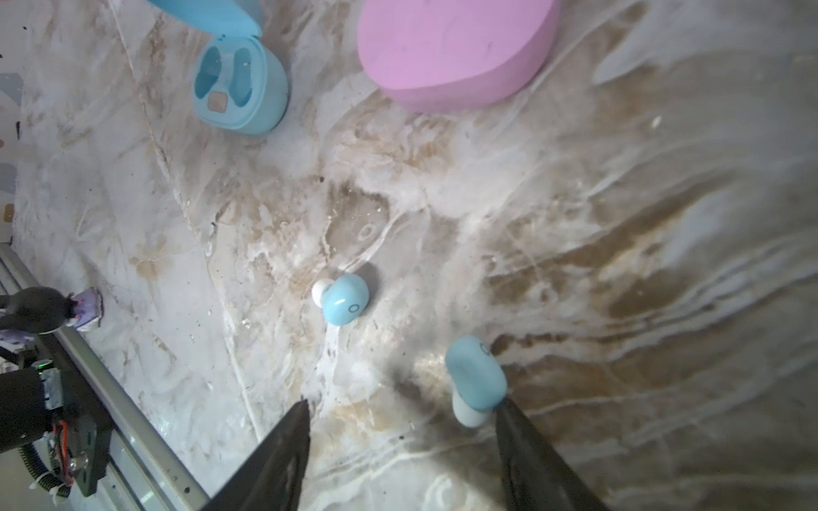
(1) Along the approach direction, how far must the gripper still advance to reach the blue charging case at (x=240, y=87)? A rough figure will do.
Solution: Along the tool axis, the blue charging case at (x=240, y=87) sits beyond the tool tip by 9cm.
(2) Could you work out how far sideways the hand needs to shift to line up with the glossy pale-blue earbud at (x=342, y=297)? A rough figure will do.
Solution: With respect to the gripper tips, the lateral displacement of the glossy pale-blue earbud at (x=342, y=297) is 2cm to the left.
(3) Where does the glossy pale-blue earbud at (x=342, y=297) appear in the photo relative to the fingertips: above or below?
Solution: In the photo, the glossy pale-blue earbud at (x=342, y=297) is above the fingertips.
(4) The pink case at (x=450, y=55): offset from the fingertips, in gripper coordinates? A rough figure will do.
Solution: In the end effector's frame, the offset from the fingertips to the pink case at (x=450, y=55) is 1cm to the right, 10cm up and 3cm forward.
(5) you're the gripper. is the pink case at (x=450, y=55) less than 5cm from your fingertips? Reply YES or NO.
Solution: NO
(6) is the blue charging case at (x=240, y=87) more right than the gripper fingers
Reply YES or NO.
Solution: NO
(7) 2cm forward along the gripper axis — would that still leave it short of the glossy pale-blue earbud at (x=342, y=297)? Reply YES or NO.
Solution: YES
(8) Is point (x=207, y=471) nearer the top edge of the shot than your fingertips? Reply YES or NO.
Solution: NO.
